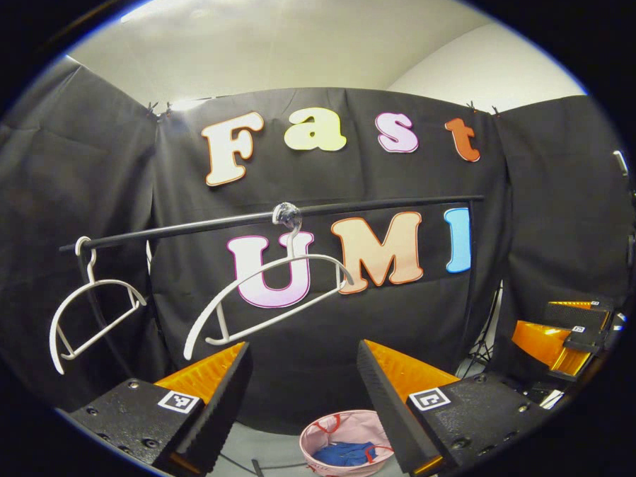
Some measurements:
Looking at this photo, is pixel (291, 220) farther from the camera than pixel (354, 405)? Write 1 for yes and 0 for no.
0
What is the true 3D distance from pixel (329, 279) to pixel (354, 405)? Round it.
Roughly 72 centimetres.
the depth at the black rail near (347, 207)? Round it.
Roughly 35 centimetres.
Estimate how far the black rail near (347, 207) lies from pixel (270, 200) in the physical scene. Round it.
Roughly 48 centimetres.
